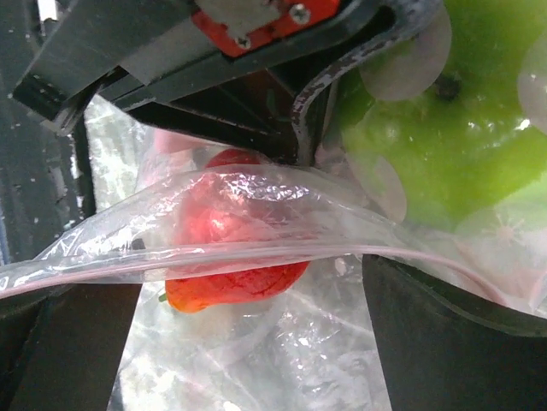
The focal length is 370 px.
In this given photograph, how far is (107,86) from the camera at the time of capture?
0.333 ft

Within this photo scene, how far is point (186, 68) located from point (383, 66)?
0.059 metres

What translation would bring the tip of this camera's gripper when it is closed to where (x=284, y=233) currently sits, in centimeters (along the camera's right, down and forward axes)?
(1.2, -1.0, -3.8)

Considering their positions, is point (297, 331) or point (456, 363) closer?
point (456, 363)

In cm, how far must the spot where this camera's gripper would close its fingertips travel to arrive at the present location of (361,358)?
8.5

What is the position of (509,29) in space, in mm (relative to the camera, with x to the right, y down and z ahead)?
(53, -40, 84)

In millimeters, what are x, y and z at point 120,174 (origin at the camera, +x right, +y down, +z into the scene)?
(-82, -17, 197)

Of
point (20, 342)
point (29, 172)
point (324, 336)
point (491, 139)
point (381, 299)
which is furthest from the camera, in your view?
point (29, 172)

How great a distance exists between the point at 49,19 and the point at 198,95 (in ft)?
0.465

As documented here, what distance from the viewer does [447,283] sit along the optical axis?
100 millimetres

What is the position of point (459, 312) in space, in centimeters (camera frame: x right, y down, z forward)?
(3.9, 2.3, 7.8)

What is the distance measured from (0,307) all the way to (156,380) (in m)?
0.159

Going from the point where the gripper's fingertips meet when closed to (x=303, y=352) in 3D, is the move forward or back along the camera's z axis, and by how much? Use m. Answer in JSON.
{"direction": "forward", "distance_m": 0.041}

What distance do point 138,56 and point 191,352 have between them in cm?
18.2

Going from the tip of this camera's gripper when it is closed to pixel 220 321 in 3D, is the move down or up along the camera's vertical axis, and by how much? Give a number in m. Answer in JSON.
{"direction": "down", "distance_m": 0.044}

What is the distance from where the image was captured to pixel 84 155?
200 millimetres

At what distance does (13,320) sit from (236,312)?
0.132 metres

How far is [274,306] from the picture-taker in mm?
189

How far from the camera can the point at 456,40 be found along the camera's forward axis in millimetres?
89

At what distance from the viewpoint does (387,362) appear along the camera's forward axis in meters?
0.118

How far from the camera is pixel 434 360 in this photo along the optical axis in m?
0.085

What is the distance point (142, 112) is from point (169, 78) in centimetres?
5.6

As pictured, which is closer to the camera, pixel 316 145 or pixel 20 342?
pixel 20 342

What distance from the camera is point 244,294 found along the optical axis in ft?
0.425

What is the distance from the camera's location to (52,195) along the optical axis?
0.209 meters

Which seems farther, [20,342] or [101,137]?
[101,137]

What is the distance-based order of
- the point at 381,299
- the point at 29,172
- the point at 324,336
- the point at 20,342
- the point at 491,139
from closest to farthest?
the point at 20,342
the point at 491,139
the point at 381,299
the point at 324,336
the point at 29,172
